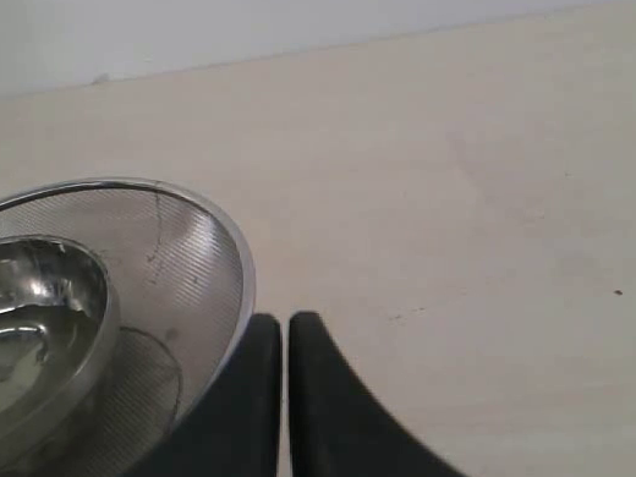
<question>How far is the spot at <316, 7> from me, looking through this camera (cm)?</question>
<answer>~62.8 cm</answer>
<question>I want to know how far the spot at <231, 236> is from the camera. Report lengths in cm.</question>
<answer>~31.7 cm</answer>
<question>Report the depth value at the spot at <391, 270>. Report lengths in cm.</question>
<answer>~37.8 cm</answer>
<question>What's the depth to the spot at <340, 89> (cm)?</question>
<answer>~57.9 cm</answer>
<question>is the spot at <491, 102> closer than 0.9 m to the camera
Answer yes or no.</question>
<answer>yes</answer>
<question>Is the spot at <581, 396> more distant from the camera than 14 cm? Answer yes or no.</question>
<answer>yes</answer>
